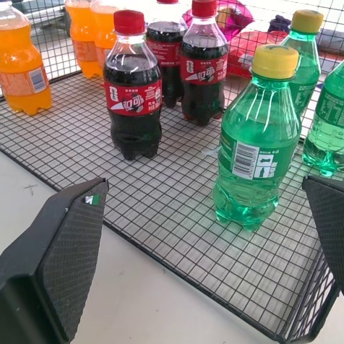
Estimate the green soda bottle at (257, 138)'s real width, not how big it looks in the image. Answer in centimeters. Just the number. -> 6
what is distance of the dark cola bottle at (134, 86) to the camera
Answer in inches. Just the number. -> 11
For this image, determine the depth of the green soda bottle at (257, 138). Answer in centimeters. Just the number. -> 21
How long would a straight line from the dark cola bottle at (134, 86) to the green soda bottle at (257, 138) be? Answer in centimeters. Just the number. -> 14
